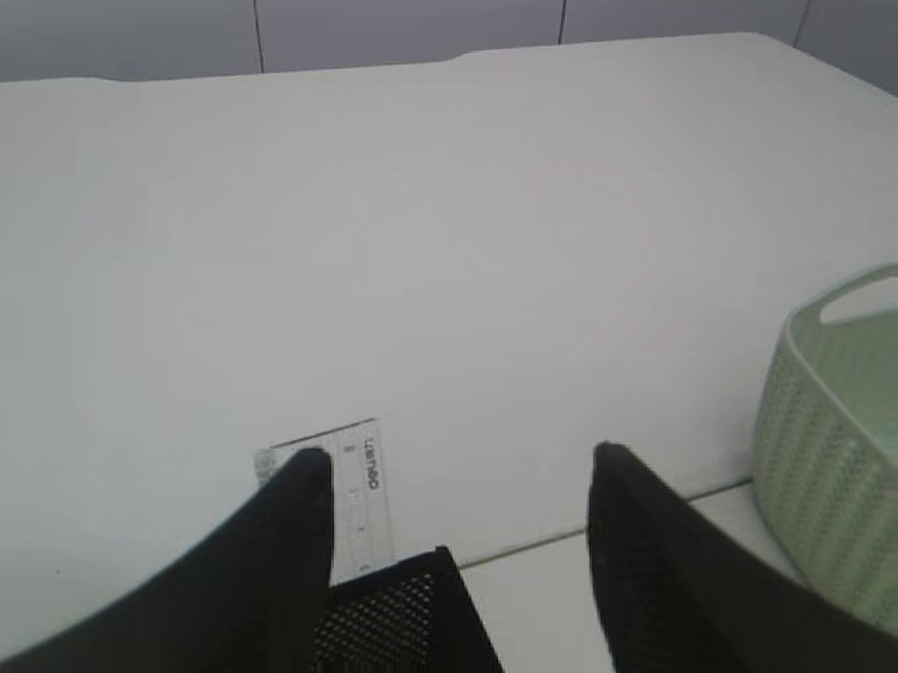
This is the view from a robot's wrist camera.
Quick one: lateral offset from the jaws to the basket @ (828, 417)?
=> right by 131 mm
In the direction the gripper is pointing, how far off is the basket @ (828, 417)?
=> about 117 mm
